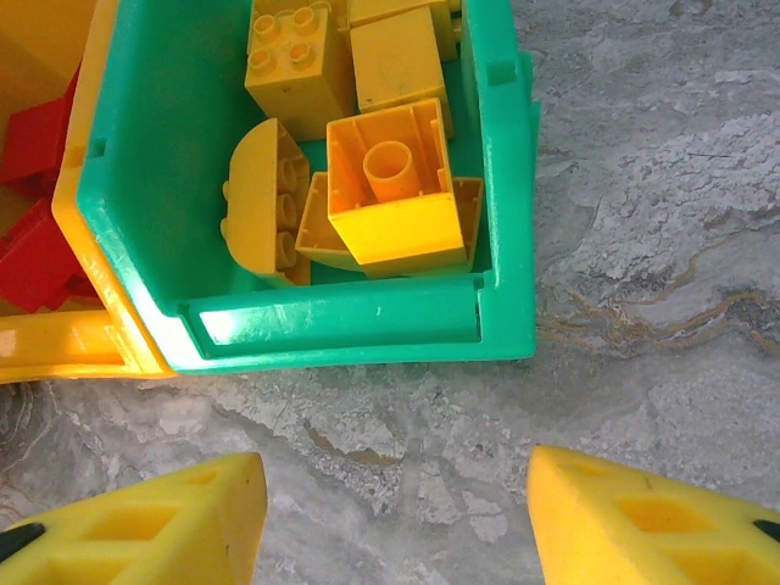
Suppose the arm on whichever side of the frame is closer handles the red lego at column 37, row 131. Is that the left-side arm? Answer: yes
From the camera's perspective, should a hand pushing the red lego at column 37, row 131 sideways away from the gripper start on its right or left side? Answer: right
